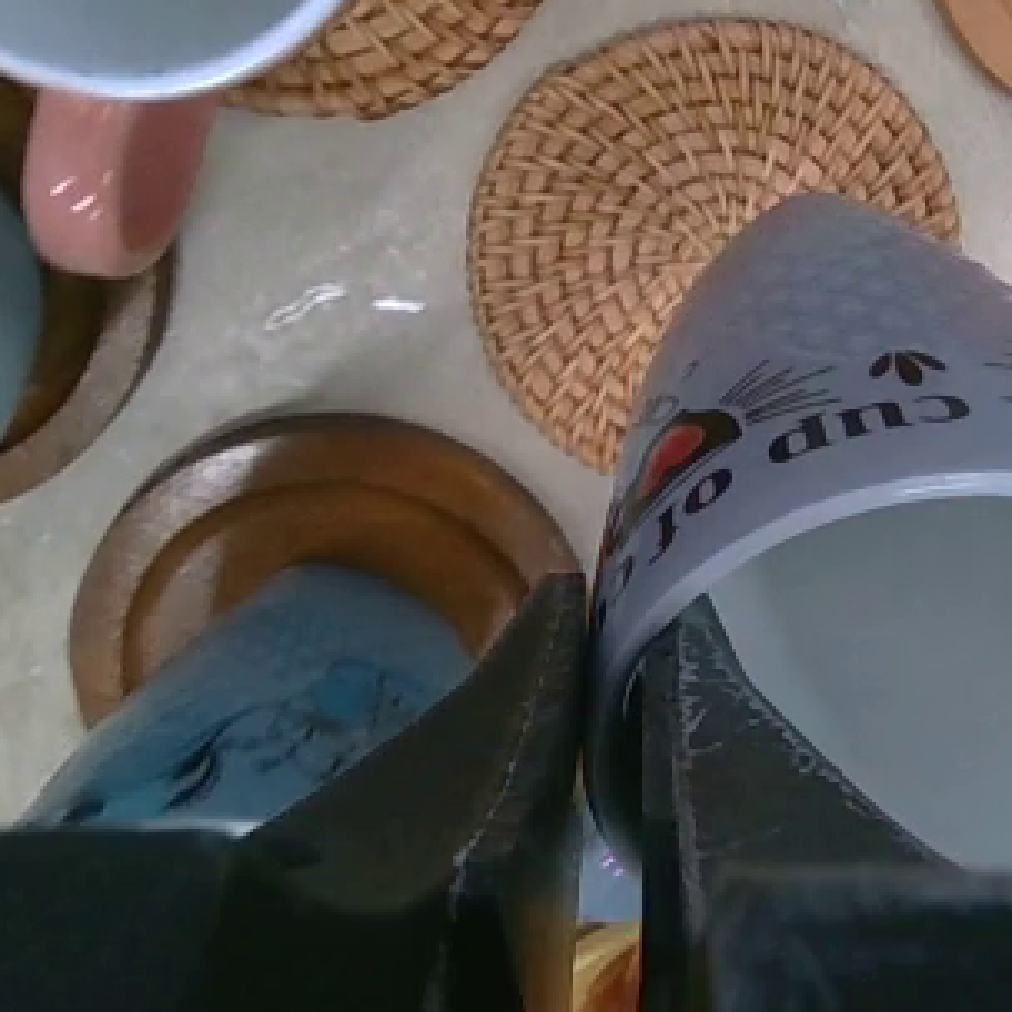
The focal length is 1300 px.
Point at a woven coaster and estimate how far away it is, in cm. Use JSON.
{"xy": [680, 204], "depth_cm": 25.7}
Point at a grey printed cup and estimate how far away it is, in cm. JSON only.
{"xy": [943, 540], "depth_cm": 17.6}
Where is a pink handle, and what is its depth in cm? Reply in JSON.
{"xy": [114, 184], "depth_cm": 17.7}
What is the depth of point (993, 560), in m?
0.170
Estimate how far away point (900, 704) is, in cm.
16.8
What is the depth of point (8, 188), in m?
0.237
